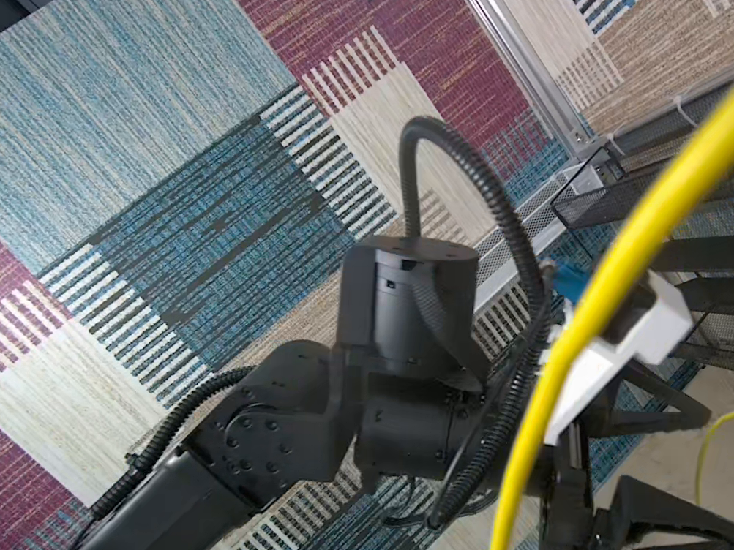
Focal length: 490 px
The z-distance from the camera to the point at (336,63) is seventy-five centimetres.
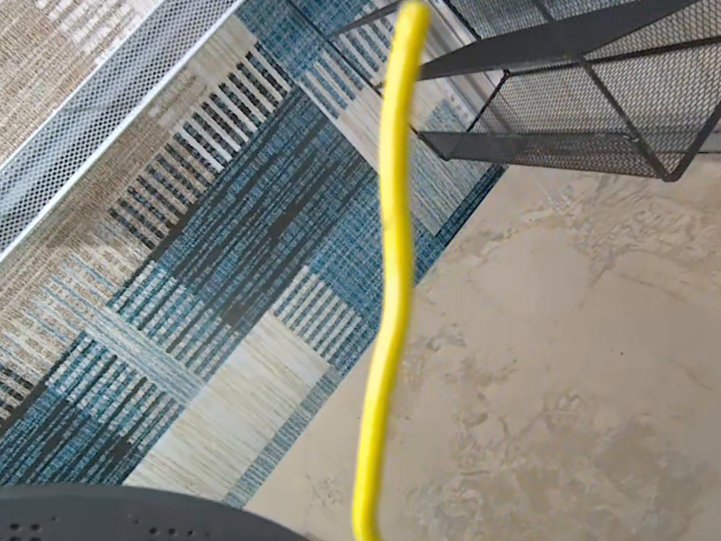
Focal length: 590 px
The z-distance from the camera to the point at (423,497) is forty-seven centimetres.
